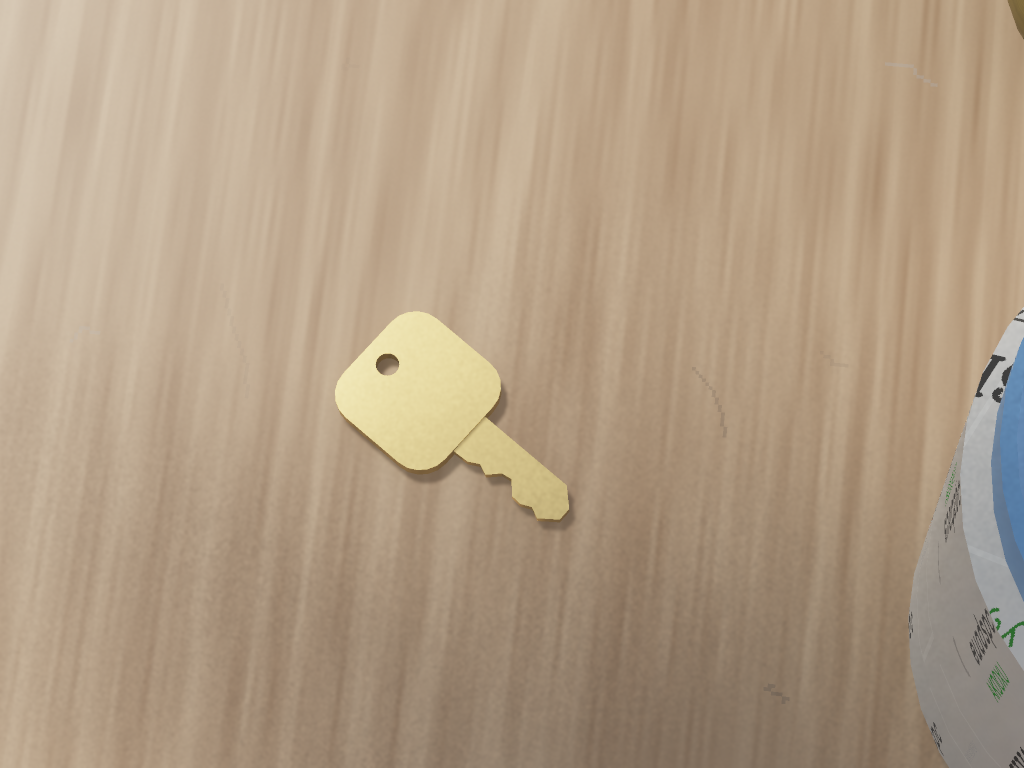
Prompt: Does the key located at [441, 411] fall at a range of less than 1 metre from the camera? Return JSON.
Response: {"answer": true}

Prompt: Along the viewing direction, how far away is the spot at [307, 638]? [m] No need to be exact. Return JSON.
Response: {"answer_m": 0.54}

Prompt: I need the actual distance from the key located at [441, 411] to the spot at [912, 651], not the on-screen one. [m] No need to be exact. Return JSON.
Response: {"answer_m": 0.09}

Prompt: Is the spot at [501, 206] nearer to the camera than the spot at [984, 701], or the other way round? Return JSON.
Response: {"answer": "spot at [984, 701]"}

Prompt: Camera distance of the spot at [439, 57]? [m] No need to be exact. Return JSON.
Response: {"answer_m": 0.57}

